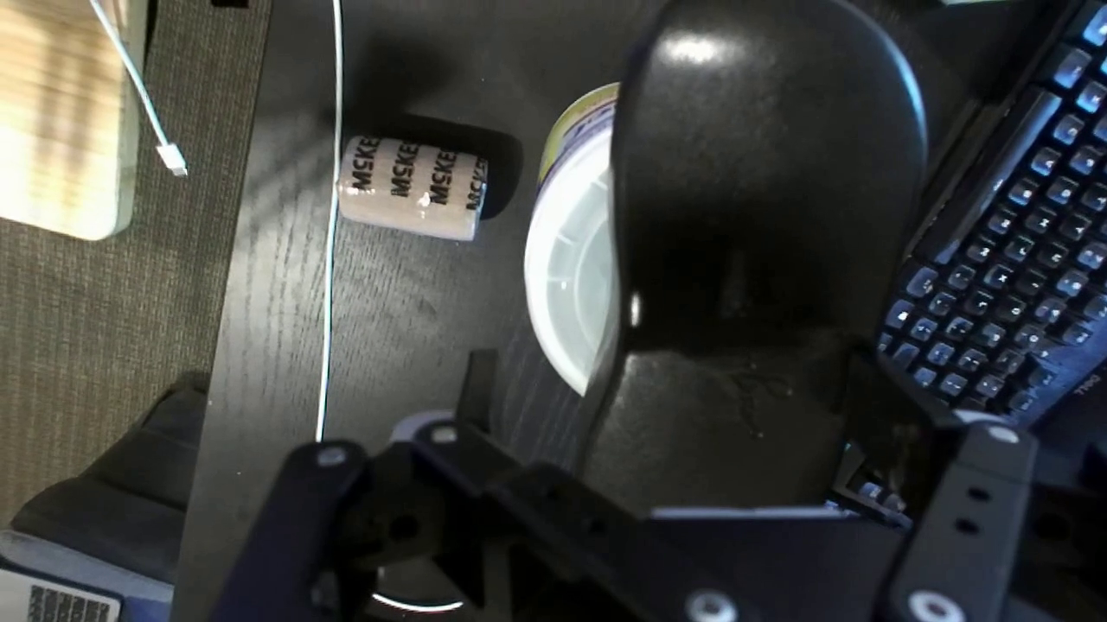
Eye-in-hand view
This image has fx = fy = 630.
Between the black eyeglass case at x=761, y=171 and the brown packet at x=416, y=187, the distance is 24.6 cm.
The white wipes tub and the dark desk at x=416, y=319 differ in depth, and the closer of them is the white wipes tub.
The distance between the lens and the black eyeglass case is 14.1 cm.
